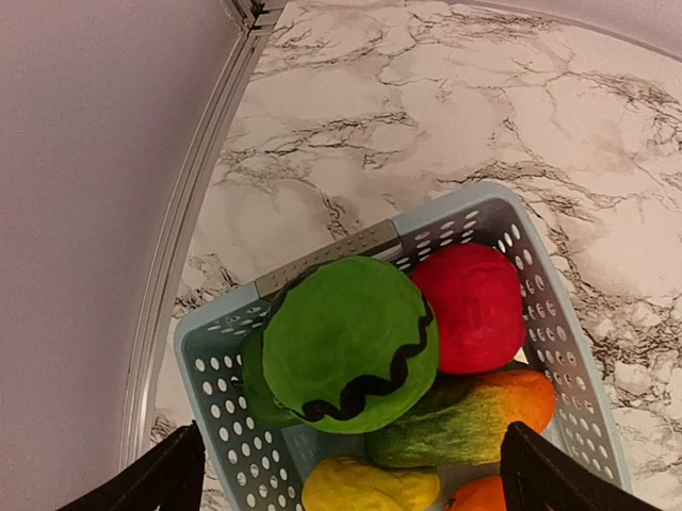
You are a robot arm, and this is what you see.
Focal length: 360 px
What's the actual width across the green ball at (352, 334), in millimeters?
73 mm
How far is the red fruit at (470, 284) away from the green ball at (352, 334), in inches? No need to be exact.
3 in
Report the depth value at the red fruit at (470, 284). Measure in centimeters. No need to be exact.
17 cm
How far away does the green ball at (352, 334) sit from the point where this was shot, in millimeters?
127 mm
